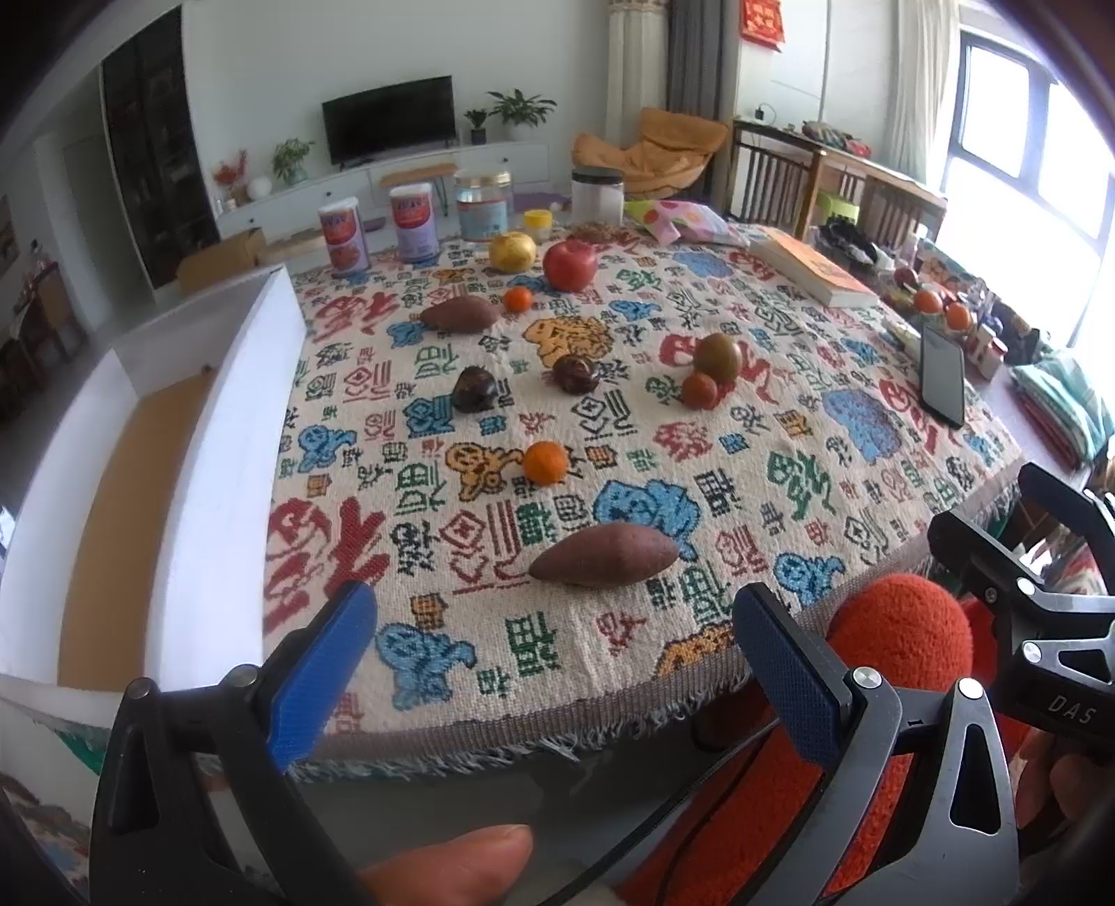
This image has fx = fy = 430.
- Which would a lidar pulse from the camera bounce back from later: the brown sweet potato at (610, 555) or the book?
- The book
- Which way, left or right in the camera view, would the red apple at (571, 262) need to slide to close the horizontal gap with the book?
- Right
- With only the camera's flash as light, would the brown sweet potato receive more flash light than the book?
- Yes
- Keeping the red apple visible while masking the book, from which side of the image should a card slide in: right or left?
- Right
